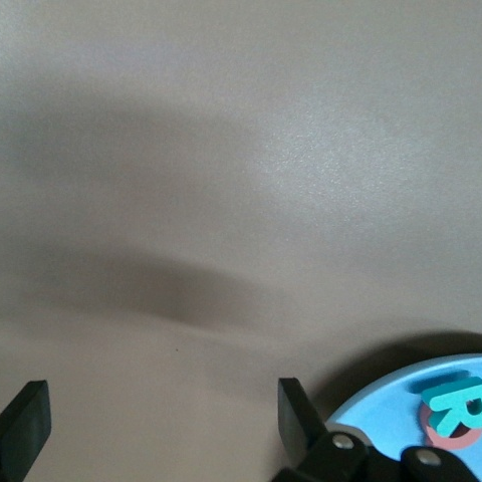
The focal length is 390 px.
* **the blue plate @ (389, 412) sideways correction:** Right by 4.9 in
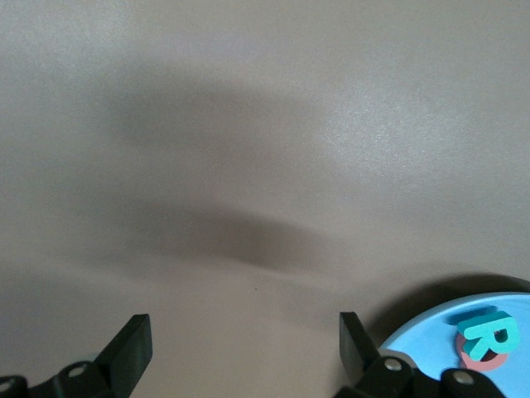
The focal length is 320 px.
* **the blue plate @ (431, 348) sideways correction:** Right by 5.0 in
